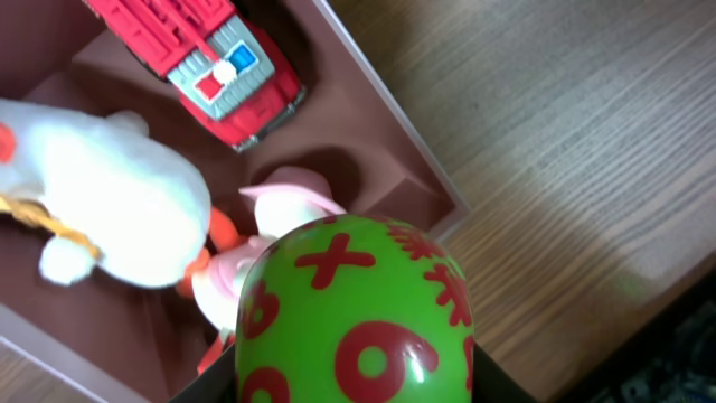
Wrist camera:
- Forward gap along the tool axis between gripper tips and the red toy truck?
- 0.095 metres
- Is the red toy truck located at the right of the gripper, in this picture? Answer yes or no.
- no
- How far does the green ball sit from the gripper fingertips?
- 0.038 metres
